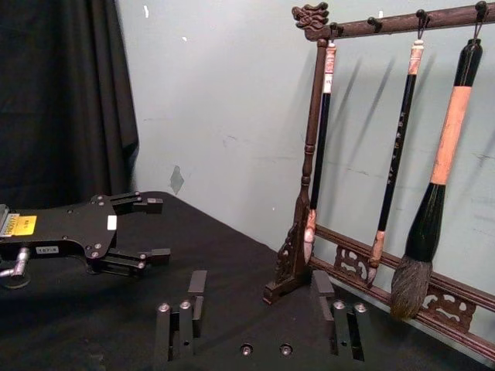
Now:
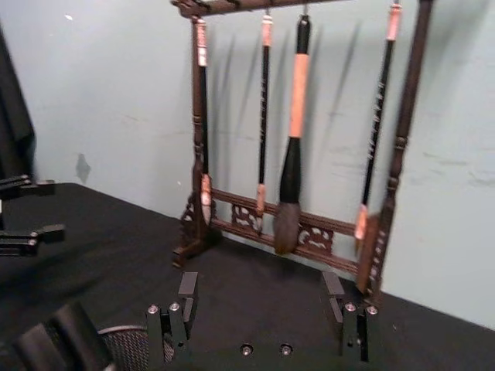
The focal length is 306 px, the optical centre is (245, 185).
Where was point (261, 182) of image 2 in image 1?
[380, 229]
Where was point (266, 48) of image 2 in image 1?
[413, 77]
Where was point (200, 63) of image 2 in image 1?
[325, 90]
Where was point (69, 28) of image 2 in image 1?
[183, 49]
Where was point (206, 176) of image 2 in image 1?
[313, 211]
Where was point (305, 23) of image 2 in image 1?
[473, 49]
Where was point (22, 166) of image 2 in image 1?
[125, 172]
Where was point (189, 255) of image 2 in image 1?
[282, 292]
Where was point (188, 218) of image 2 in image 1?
[285, 252]
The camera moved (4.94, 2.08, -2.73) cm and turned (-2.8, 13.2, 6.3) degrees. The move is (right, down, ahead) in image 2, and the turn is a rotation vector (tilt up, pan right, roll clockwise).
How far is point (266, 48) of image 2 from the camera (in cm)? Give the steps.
In image 1: (413, 77)
Lens distortion: small
With the camera's turn undone = (413, 77) rotated by (2.8, -13.2, -6.3) degrees = (320, 57)
Disparity in x = 320 − 266 = 54 px
Pixels from centre = 320 − 245 = 75 px
Depth = (focal length × move right − pixels from centre × move ahead) ÷ disparity = (306 × 4.94 − 75 × (-2.73)) ÷ 54 = (1511.64 − (-204.75)) ÷ 54 = 1716.39 ÷ 54 = 31.8 cm
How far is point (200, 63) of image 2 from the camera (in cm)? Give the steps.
In image 1: (325, 90)
Lens distortion: small
With the camera's turn undone = (325, 90) rotated by (2.8, -13.2, -6.3) degrees = (242, 72)
Disparity in x = 242 − 200 = 42 px
Pixels from centre = 242 − 245 = -3 px
Depth = (focal length × move right − pixels from centre × move ahead) ÷ disparity = (306 × 4.94 − (-3) × (-2.73)) ÷ 42 = (1511.64 − 8.19) ÷ 42 = 1503.45 ÷ 42 = 35.8 cm
